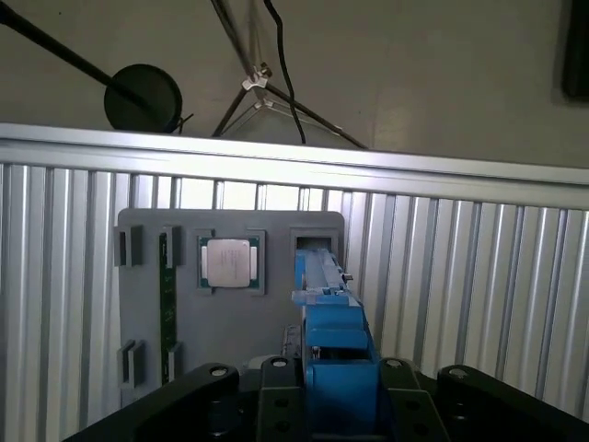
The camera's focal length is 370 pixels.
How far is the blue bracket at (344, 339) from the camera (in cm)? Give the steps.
True size ≈ 2.3 cm
Edge pixels: (303, 346), (370, 336)
Apparent size = √((370 - 303)² + (346 - 336)²) = 68 px
Depth = focal length × true size / apparent size = 370 × 2.3 / 68 = 12.5 cm
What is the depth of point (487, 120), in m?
1.113
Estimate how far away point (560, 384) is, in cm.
34.1
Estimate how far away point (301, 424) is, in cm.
8.3
